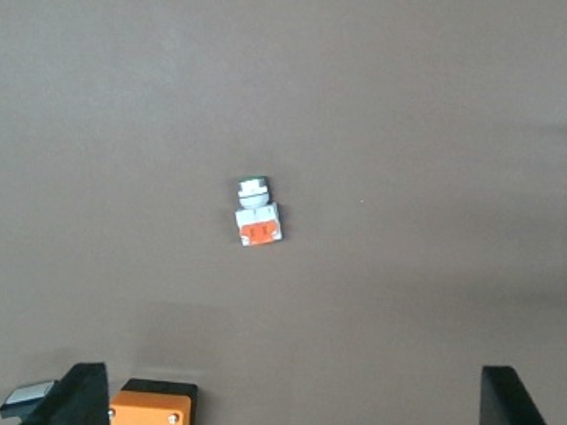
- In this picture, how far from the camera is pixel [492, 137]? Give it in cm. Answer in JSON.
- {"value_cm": 59.8}
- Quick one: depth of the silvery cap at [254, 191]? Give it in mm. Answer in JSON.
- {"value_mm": 599}
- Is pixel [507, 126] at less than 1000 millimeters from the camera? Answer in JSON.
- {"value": true}
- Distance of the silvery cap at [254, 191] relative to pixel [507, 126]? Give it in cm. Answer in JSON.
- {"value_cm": 25.2}
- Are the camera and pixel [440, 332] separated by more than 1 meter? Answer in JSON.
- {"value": false}
